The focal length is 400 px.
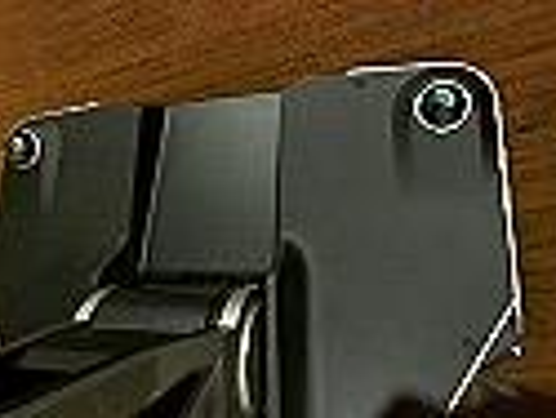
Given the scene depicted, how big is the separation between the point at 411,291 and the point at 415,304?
0.043 ft

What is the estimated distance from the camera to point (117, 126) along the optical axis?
20.81 inches

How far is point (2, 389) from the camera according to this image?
0.884 feet

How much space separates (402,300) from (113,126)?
41.3 cm

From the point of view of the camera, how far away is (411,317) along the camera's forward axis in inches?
15.05

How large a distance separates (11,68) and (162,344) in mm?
783

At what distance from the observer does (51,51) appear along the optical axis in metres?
0.85

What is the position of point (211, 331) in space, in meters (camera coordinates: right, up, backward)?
(-0.053, -0.099, -0.326)

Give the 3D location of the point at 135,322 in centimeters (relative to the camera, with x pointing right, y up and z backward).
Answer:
(-12.5, -10.0, -35.9)

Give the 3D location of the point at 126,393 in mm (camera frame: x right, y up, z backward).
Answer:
(-87, -107, -235)

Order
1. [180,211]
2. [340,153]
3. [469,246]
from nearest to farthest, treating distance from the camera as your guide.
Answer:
[469,246] < [340,153] < [180,211]

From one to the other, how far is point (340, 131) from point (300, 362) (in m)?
0.24

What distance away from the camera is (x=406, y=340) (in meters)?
0.38

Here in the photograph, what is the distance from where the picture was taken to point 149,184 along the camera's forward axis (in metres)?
0.52

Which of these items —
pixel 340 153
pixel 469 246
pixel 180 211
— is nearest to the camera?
pixel 469 246

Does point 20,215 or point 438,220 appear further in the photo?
point 20,215

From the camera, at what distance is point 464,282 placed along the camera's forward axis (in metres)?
0.37

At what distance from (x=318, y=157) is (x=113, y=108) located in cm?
28.9

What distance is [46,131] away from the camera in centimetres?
56.0

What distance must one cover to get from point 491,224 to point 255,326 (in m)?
0.24

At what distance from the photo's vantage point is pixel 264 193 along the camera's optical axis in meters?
0.47

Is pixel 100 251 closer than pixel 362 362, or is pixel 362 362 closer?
pixel 362 362
